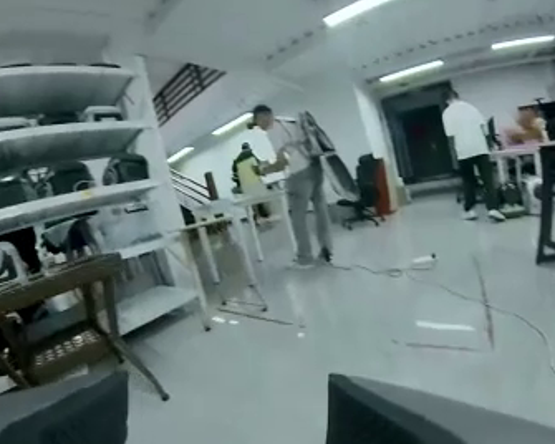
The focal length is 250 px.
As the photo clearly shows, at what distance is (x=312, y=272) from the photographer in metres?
2.242

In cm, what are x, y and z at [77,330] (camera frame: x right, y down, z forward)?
(-98.3, 52.6, 91.3)

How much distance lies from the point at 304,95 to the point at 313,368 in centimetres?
509.0

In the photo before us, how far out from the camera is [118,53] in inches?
75.71

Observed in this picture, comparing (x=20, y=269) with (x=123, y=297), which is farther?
(x=123, y=297)

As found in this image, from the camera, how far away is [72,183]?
1250mm

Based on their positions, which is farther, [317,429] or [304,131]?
[304,131]

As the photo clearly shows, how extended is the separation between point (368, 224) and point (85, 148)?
12.667 ft

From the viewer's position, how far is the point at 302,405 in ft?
2.504

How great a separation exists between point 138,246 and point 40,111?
54.92 inches

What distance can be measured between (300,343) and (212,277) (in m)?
1.518

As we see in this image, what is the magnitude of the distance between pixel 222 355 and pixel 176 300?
693 mm

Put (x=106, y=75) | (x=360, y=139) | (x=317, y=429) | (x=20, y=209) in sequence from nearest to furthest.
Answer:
(x=317, y=429) < (x=20, y=209) < (x=106, y=75) < (x=360, y=139)

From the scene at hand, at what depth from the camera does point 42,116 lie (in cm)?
115.4

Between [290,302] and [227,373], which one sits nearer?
[227,373]

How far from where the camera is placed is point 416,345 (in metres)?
0.972

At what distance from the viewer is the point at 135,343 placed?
1.377 m

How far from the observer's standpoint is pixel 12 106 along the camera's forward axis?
112.1cm

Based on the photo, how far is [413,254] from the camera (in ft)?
7.039

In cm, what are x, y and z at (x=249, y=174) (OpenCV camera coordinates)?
(-28.1, -49.1, 257.9)

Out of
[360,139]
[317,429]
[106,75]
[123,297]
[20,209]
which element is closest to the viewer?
[317,429]

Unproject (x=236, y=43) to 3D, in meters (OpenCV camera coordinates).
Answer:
(-0.483, -2.531, 3.187)

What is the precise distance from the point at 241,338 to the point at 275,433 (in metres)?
0.690
